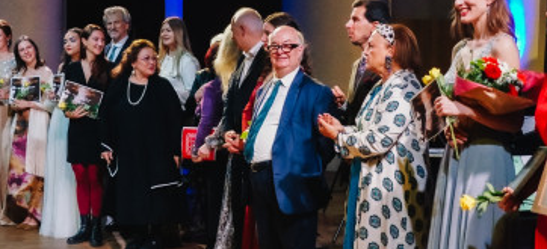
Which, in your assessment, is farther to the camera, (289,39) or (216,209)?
(216,209)

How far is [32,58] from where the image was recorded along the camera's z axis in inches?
298

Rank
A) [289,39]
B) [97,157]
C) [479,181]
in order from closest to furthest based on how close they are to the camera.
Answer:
[479,181] → [289,39] → [97,157]

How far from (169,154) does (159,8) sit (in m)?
7.18

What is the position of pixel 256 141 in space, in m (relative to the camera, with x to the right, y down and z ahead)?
(-0.09, 0.09, 4.55)

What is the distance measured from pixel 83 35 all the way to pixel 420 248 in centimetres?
423

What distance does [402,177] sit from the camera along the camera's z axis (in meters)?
3.92

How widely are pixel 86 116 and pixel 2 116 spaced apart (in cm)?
136

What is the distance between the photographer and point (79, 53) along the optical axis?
24.0 ft

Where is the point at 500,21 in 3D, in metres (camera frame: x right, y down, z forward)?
(0.97, -0.44, 3.66)

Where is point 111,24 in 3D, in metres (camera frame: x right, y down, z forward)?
(-1.37, -0.84, 7.36)

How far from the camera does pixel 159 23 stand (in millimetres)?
13245

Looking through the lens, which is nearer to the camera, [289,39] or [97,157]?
[289,39]

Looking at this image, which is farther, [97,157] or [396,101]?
[97,157]

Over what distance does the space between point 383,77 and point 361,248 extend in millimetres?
802

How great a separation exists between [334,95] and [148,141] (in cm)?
216

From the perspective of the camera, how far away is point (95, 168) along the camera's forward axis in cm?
691

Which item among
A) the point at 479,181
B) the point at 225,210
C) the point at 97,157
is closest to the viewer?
the point at 479,181

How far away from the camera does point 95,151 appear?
6.84 meters

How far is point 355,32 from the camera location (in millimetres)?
4529

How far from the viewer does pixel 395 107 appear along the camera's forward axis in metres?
3.88

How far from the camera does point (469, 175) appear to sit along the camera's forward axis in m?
3.47

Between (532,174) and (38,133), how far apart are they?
5.39 meters
